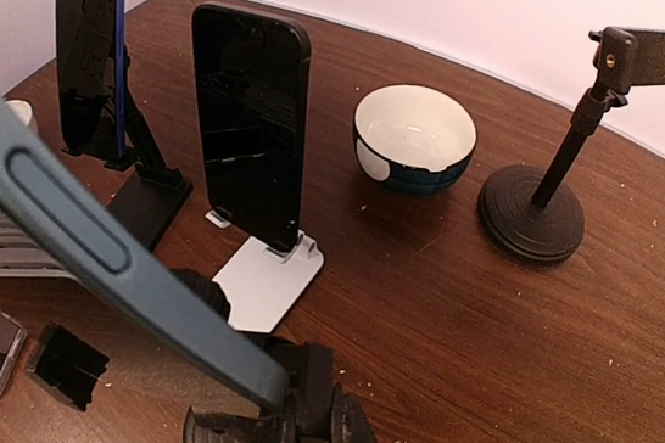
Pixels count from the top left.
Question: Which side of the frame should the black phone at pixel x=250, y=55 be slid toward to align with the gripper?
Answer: right

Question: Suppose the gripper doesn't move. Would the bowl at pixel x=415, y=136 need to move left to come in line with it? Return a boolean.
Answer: true

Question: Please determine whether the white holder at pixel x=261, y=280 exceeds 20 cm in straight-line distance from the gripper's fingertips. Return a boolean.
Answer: true

